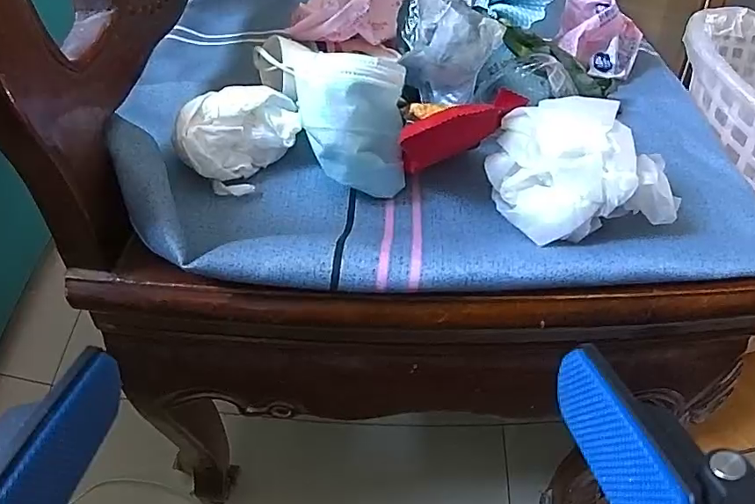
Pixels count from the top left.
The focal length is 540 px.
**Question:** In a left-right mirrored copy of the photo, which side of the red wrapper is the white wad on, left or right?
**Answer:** Right.

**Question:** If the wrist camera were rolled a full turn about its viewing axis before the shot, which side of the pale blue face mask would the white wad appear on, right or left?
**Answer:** Left.

